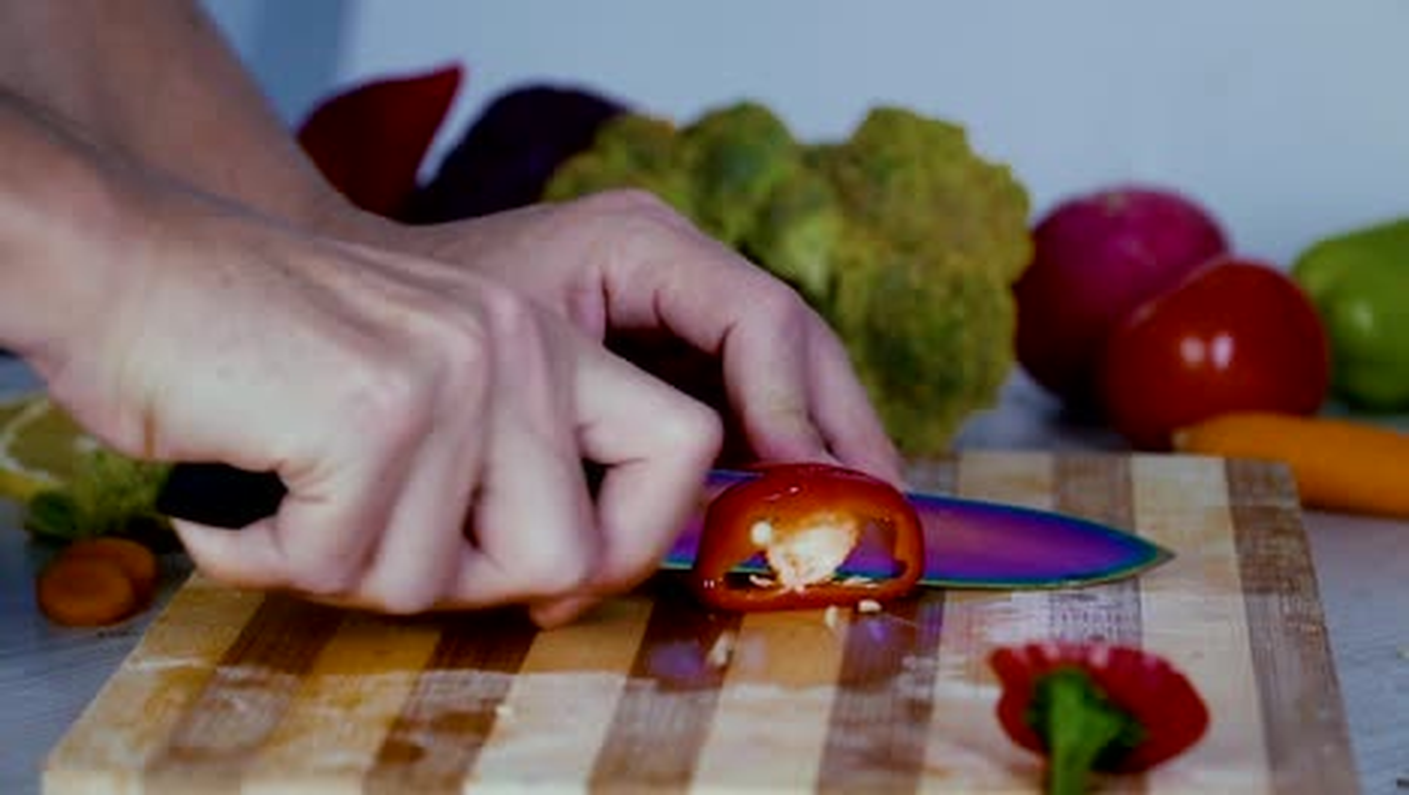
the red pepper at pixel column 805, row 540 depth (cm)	111
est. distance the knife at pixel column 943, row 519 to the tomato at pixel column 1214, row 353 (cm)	29
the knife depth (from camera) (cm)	118
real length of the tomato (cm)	9
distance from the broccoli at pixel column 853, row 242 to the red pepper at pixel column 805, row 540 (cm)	28
